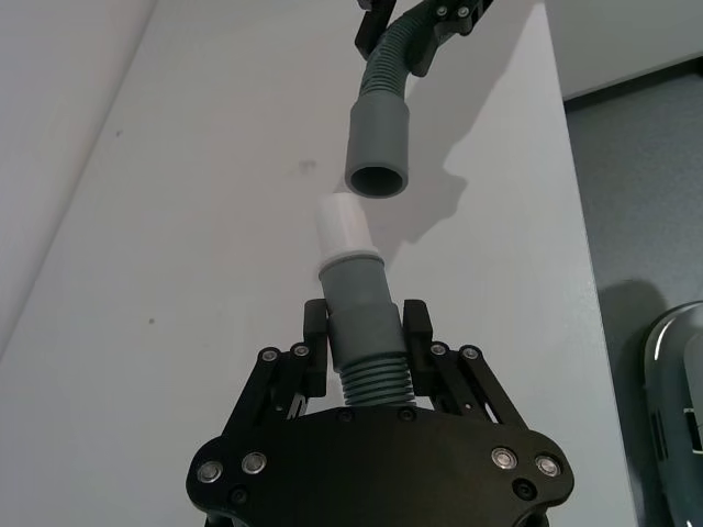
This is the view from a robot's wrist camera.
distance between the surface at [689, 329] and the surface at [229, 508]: 45 inches
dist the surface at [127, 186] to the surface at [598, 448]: 19 inches
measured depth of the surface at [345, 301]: 7 inches
